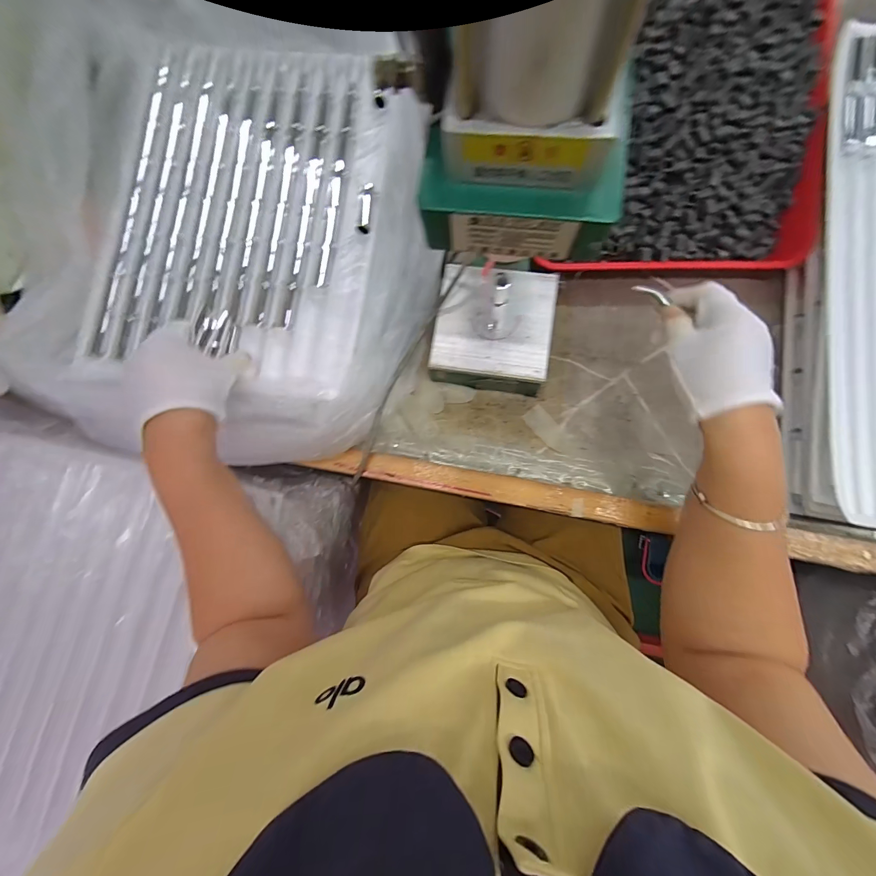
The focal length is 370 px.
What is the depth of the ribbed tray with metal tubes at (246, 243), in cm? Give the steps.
Edges: (356, 54), (278, 383)
Actual span ≈ 37.0 cm
Span in the image = √((356 - 278)² + (383 - 54)²) = 338 px
Distance = focal length · actual span / span in the image = 370 · 37.0 / 338 = 40.5 cm
